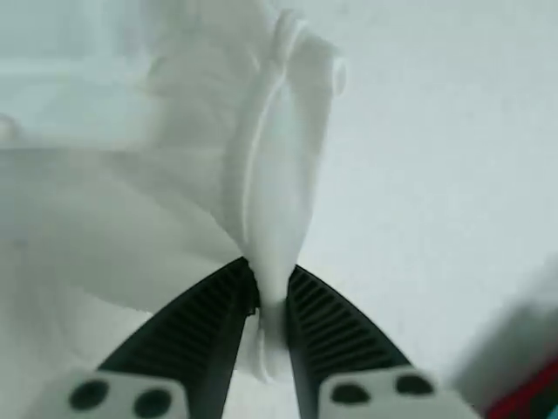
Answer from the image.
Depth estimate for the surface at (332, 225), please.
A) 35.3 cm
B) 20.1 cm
B
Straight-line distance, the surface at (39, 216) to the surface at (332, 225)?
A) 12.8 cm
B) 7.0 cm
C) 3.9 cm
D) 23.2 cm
A
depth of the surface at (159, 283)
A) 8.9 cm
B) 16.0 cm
B
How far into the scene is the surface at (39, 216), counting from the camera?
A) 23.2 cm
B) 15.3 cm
B
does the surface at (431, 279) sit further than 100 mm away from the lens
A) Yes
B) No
A
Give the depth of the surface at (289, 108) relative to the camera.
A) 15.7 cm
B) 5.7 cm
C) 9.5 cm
A
